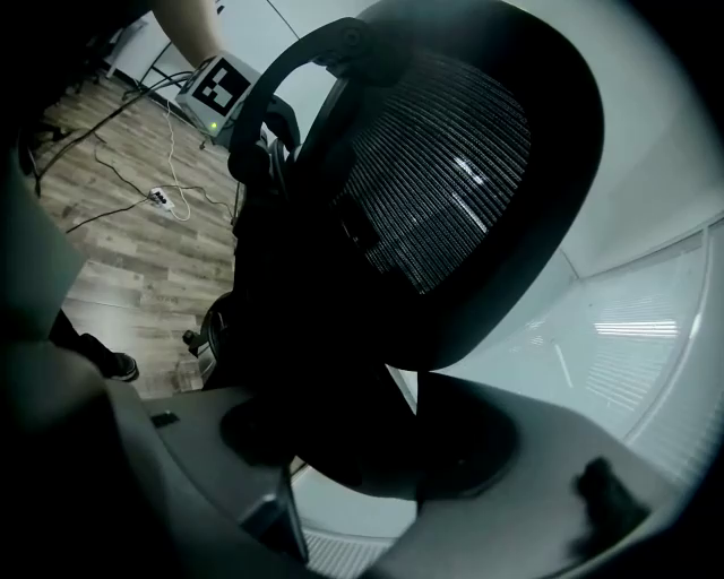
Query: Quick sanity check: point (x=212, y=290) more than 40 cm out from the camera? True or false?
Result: true
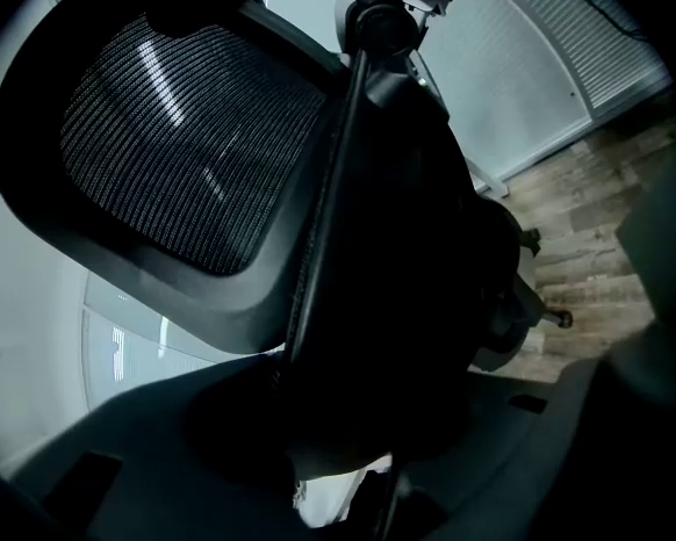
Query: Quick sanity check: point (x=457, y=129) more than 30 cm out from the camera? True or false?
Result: true
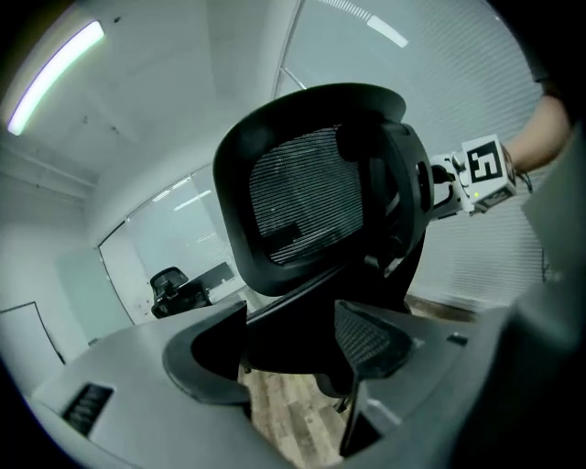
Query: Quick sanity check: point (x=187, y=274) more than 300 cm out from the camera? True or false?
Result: false
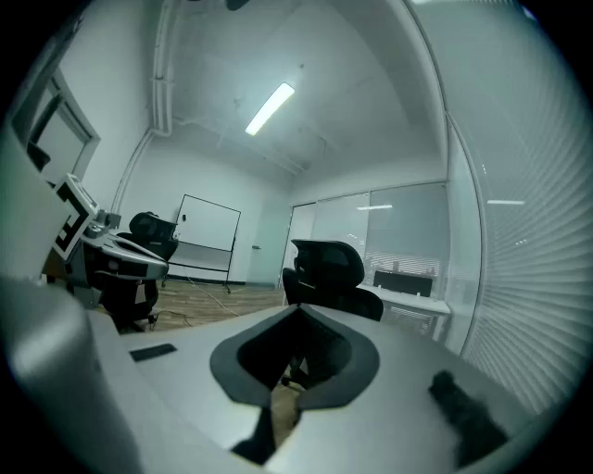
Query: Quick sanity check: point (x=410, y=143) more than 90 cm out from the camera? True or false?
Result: true
